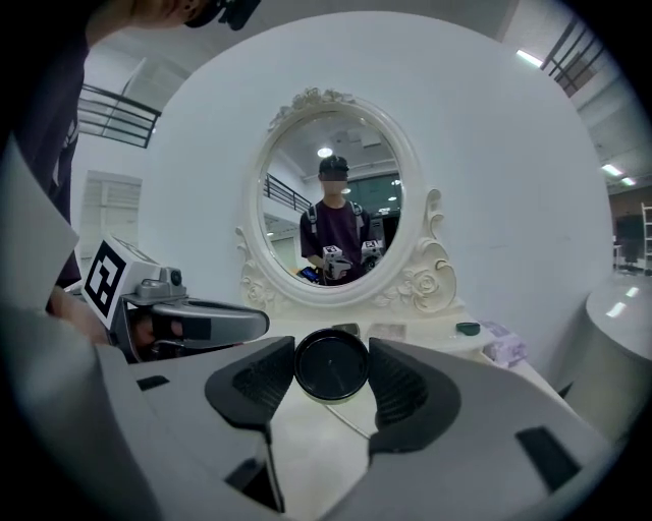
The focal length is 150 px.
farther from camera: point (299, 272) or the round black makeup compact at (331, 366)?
Point (299, 272)
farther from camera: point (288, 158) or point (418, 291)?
Point (288, 158)
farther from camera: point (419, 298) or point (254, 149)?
Point (254, 149)
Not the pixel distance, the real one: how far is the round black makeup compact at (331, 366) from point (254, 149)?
Approximately 66.5 cm
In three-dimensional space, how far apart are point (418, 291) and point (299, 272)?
Approximately 34.3 cm
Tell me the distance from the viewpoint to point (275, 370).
Approximately 6.9 cm
